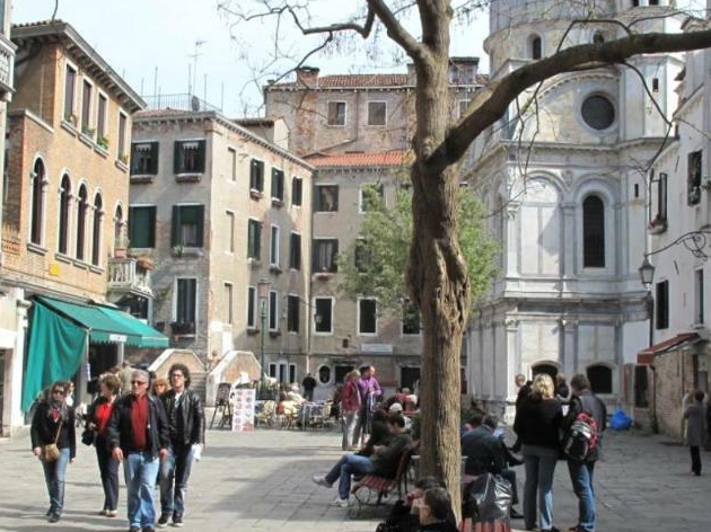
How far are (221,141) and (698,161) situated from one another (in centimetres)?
2601

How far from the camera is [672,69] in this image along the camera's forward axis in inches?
1931

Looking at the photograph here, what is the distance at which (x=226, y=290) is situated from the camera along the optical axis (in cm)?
4991

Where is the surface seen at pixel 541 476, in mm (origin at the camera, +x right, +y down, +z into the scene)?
(1958, 2221, 11007)

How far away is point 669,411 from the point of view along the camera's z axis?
101 feet

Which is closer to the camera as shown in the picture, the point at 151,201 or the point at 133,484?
the point at 133,484

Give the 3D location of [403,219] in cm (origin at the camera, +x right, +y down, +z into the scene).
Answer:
(197, -191, 4349)

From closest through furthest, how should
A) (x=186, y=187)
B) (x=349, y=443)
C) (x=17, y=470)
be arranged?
1. (x=17, y=470)
2. (x=349, y=443)
3. (x=186, y=187)

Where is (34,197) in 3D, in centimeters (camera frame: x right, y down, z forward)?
(-759, -160, 2512)

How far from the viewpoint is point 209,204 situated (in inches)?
1894

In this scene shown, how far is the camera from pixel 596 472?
1890cm

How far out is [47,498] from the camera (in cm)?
1320

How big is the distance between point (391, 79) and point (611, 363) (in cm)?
2296

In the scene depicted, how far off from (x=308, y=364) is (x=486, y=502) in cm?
4706

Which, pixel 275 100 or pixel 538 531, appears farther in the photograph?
pixel 275 100

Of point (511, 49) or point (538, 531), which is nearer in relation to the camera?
point (538, 531)

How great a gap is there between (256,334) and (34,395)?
28.4m

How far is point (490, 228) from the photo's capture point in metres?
53.3

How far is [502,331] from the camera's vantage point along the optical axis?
158 feet

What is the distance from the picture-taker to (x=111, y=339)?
1079 inches

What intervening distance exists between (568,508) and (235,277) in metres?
37.9

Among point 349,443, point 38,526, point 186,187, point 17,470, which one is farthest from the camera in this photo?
point 186,187

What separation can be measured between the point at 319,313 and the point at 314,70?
46.8 metres
